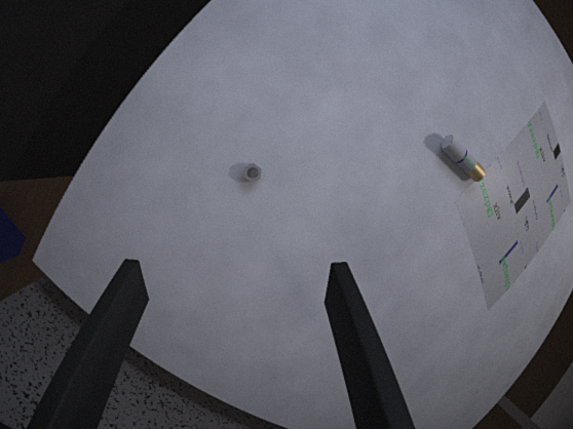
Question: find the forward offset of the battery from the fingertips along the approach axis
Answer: 18 cm

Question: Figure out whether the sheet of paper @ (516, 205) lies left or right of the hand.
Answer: right

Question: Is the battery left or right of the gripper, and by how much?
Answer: right by 25 cm

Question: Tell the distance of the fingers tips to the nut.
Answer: 17 cm

